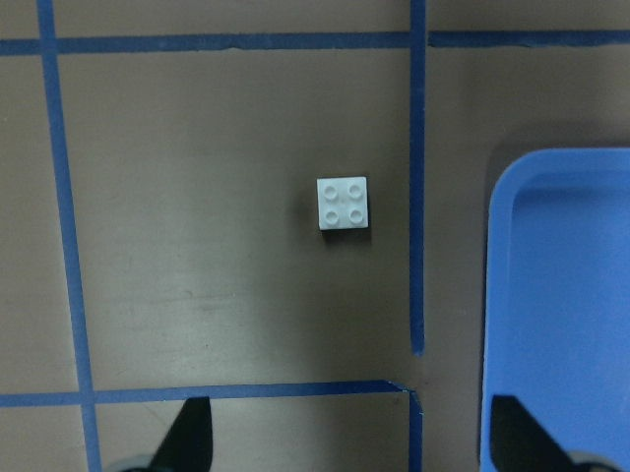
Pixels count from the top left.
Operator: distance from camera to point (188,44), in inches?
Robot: Depth: 11.3 inches.
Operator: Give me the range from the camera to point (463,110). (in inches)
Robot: I'd say 11.6 inches.
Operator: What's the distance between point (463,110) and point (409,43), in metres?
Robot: ~0.054 metres
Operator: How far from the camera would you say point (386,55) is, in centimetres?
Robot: 28.9 centimetres from the camera.
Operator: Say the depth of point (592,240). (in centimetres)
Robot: Point (592,240) sits about 30.3 centimetres away.
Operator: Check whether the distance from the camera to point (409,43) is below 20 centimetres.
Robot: No
